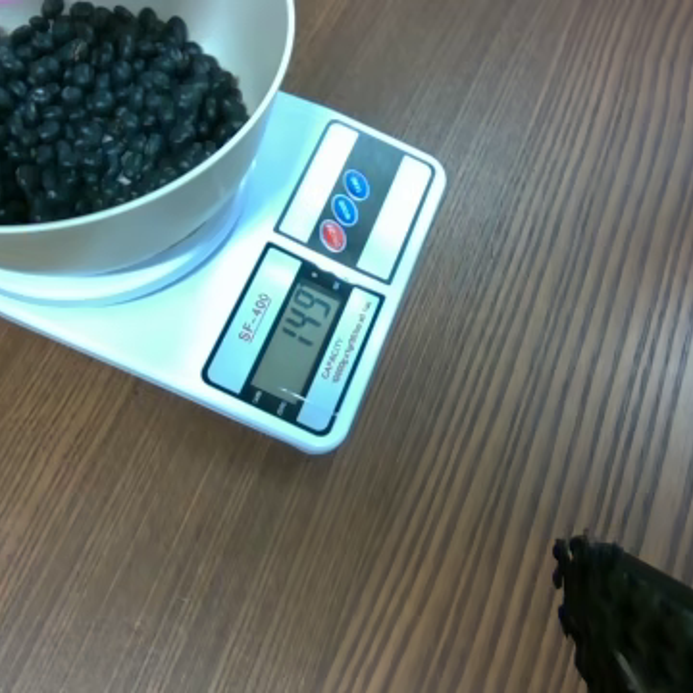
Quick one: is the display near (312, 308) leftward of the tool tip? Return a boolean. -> False
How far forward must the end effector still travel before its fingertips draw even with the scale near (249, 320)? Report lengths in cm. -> 16.5
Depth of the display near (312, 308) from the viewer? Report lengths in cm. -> 26.3
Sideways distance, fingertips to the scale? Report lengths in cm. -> left by 1.5
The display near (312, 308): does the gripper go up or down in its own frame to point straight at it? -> down
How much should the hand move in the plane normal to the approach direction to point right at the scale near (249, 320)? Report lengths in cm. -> left by 1.5, down by 3.1
